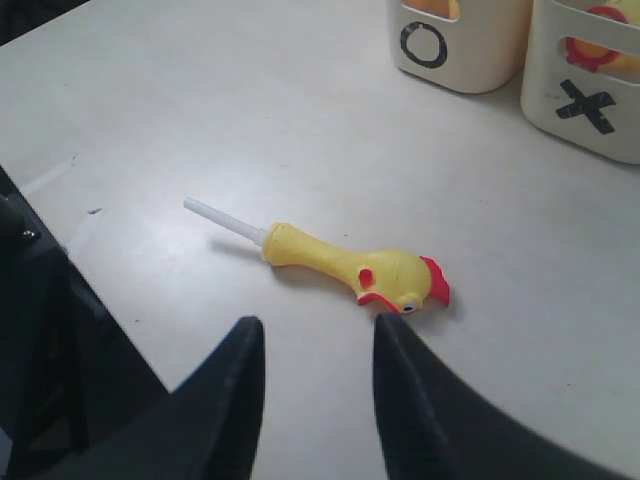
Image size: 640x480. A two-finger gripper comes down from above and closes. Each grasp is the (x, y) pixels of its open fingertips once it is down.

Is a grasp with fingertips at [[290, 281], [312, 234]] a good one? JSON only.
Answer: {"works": true}

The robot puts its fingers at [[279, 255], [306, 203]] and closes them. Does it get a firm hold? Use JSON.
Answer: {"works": false, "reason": "finger_hits_object"}

